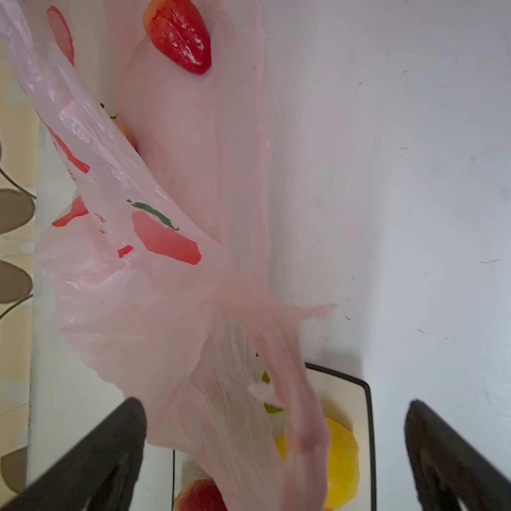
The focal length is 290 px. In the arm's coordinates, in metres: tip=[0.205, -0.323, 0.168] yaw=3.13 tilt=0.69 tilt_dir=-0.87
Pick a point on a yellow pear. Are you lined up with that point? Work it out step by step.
Yellow pear: pixel (343, 460)
Where the gripper would land, going straight down: (363, 329)
Gap right in the picture ~ -0.005 m
Gap up in the picture ~ -0.073 m
Picture right, in the arm's axes = (cos(yaw), sin(yaw)) = (cos(3.13), sin(3.13)) = (-1.000, 0.012)
Picture up, in the arm's axes = (-sin(yaw), cos(yaw)) = (-0.012, -1.000)
Move = gap right * picture right + gap up * picture up = -0.005 * (-1.000, 0.012) + (-0.073) * (-0.012, -1.000) = (0.006, 0.073) m
New position = tip + move = (0.205, -0.323) + (0.006, 0.073) = (0.211, -0.250) m
Distance to move = sqrt(0.006**2 + 0.073**2) = 0.073 m
Lined up (within 0.02 m)? 0.073 >= 0.02, so no
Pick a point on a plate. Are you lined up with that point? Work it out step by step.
Plate: pixel (368, 420)
Where the gripper would land, going straight down: (363, 329)
Gap right in the picture ~ 0.007 m
Gap up in the picture ~ -0.060 m
Picture right, in the arm's axes = (cos(yaw), sin(yaw)) = (cos(3.13), sin(3.13)) = (-1.000, 0.012)
Picture up, in the arm's axes = (-sin(yaw), cos(yaw)) = (-0.012, -1.000)
Move = gap right * picture right + gap up * picture up = 0.007 * (-1.000, 0.012) + (-0.060) * (-0.012, -1.000) = (-0.006, 0.060) m
New position = tip + move = (0.205, -0.323) + (-0.006, 0.060) = (0.199, -0.263) m
Distance to move = sqrt((-0.006)**2 + 0.060**2) = 0.060 m
Lined up (within 0.02 m)? 0.060 >= 0.02, so no
